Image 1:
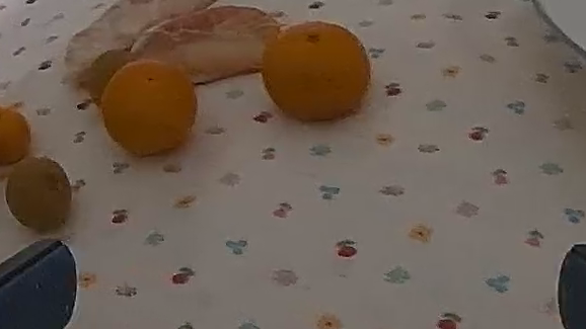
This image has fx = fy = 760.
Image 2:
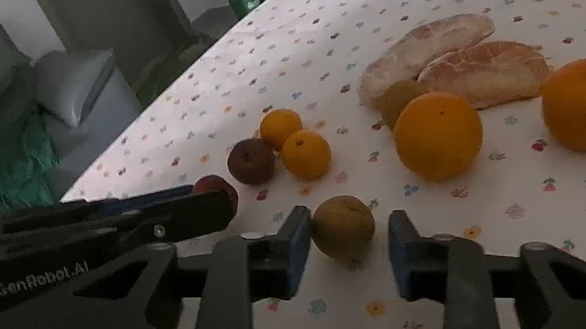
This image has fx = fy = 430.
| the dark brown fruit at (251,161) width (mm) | 27 |
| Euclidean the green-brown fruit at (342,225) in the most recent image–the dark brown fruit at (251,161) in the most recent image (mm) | 93 |
